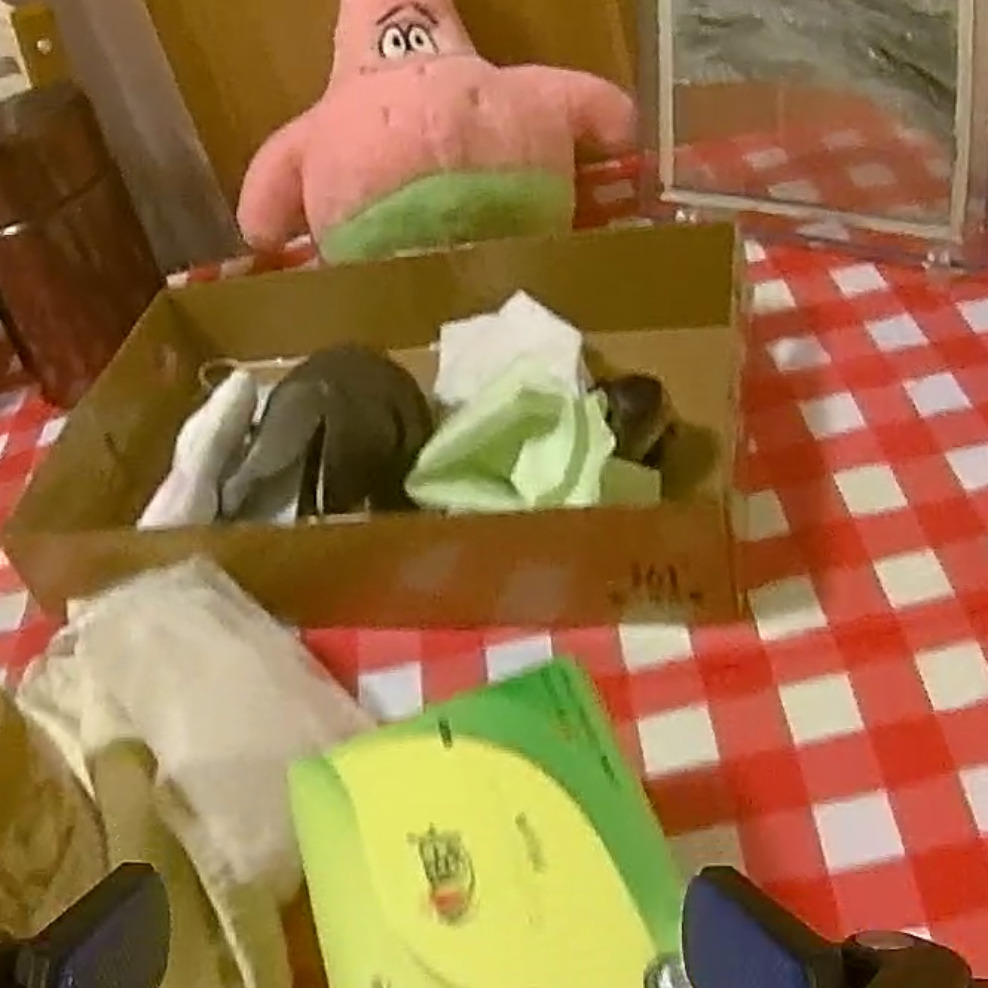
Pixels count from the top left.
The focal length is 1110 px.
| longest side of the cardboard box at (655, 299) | 339 mm |
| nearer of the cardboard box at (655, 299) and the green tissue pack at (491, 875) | the green tissue pack |
